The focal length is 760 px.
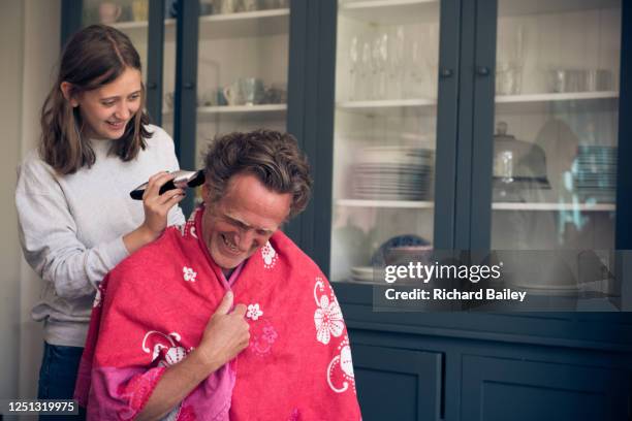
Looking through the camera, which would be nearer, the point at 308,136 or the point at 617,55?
the point at 617,55

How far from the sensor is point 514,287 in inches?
101

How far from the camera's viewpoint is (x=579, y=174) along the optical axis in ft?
8.34

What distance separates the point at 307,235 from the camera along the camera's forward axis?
286 cm

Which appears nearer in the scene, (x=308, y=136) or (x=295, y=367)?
(x=295, y=367)

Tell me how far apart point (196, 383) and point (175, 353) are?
0.33 ft

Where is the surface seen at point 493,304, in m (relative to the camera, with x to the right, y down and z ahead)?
(0.60, 0.32, 2.55)

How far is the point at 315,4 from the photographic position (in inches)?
113

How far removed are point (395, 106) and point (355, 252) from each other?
0.57m

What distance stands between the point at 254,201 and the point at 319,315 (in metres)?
0.37

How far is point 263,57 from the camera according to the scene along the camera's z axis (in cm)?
304

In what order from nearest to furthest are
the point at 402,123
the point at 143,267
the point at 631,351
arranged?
1. the point at 143,267
2. the point at 631,351
3. the point at 402,123

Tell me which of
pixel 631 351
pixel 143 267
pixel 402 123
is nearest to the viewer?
pixel 143 267

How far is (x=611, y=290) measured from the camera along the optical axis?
245 centimetres

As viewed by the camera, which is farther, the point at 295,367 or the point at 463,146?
the point at 463,146

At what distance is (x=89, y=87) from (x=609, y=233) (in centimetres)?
168

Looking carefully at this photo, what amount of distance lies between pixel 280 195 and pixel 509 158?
1316 mm

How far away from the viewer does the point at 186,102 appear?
10.4 feet

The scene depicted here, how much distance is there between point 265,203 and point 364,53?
4.92ft

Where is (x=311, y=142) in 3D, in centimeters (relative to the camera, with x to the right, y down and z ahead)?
(-2, -26, 287)

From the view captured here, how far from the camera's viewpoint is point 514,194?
2613 millimetres

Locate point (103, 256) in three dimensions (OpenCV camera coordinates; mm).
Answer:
(-469, 102, 1674)

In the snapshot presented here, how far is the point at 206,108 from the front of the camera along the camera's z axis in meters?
3.16
